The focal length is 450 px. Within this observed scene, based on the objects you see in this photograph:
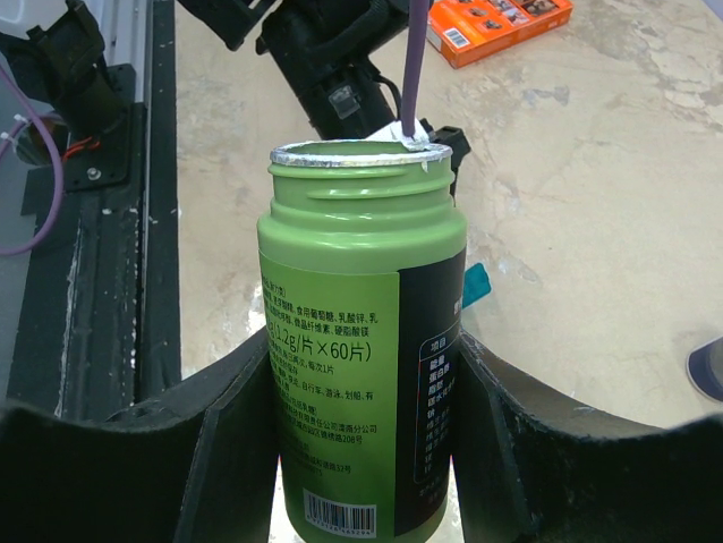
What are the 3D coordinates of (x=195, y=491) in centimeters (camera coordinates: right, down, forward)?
(-2.5, 3.3, 6.6)

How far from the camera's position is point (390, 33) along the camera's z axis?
0.260 metres

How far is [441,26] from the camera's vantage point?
0.553 meters

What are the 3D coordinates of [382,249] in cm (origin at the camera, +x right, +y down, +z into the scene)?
(0.4, -0.4, 8.5)

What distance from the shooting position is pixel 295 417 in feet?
0.337

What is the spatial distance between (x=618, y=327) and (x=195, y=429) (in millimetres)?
406

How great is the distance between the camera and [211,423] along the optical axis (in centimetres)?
7.3

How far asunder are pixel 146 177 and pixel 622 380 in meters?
0.523

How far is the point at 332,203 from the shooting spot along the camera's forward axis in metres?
0.086

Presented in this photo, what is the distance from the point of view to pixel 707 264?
0.405 meters

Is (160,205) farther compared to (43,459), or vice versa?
(160,205)

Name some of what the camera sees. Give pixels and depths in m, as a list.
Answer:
- open green pill bottle (359, 339): 0.091 m

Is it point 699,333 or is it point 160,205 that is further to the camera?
point 160,205

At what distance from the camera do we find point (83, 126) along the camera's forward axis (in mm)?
503

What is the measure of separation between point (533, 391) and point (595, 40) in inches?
24.70

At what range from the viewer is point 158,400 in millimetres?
82

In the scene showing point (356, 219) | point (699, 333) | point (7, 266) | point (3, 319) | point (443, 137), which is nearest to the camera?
point (356, 219)

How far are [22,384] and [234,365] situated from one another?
0.407 metres
